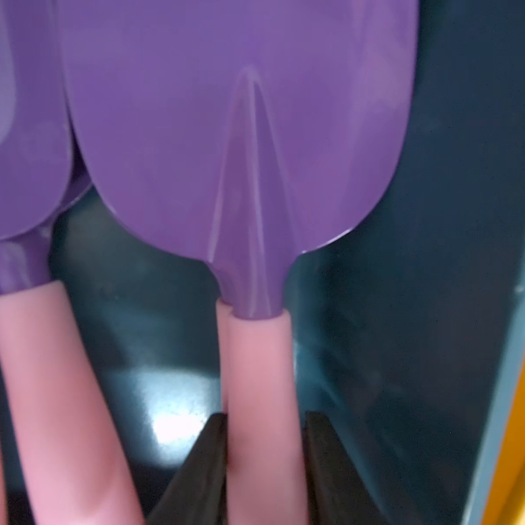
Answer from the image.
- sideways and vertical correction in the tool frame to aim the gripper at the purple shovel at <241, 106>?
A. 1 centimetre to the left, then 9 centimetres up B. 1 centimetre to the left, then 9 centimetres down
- A
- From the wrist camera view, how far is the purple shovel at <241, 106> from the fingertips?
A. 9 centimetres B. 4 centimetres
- A
